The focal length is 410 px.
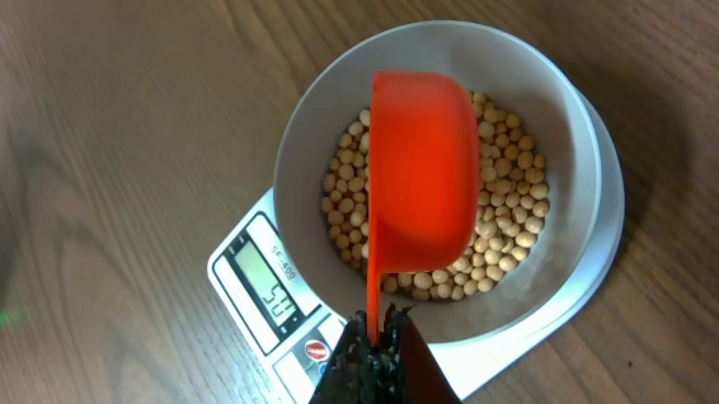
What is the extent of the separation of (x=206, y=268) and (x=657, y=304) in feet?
0.853

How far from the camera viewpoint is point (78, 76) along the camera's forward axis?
353mm

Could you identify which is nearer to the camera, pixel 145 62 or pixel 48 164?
pixel 145 62

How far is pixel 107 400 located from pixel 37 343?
3.46 inches

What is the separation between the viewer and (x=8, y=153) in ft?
1.230

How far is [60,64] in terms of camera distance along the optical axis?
363 millimetres

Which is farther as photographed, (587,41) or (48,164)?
(48,164)

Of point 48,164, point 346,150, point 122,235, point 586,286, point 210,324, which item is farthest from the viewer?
point 48,164

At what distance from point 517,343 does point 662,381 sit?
6.8 cm

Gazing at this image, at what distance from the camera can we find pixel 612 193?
0.167m

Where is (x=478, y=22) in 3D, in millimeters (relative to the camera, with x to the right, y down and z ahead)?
(68, -103, 234)

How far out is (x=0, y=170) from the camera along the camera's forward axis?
0.376 metres

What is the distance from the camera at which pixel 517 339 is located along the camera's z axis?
0.186 m

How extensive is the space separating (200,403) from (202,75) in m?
0.227

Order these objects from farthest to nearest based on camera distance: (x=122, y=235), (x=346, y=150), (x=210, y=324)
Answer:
(x=122, y=235), (x=210, y=324), (x=346, y=150)

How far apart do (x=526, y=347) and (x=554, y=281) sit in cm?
6.9

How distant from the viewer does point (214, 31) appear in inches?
11.98

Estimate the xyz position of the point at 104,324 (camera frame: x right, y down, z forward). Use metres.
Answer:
(-0.190, 0.092, 0.309)

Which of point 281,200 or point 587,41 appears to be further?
point 587,41

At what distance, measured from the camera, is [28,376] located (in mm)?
332

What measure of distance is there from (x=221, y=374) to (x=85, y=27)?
1.024 ft

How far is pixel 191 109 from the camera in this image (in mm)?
303

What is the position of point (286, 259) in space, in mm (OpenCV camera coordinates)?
(-41, 33, 236)
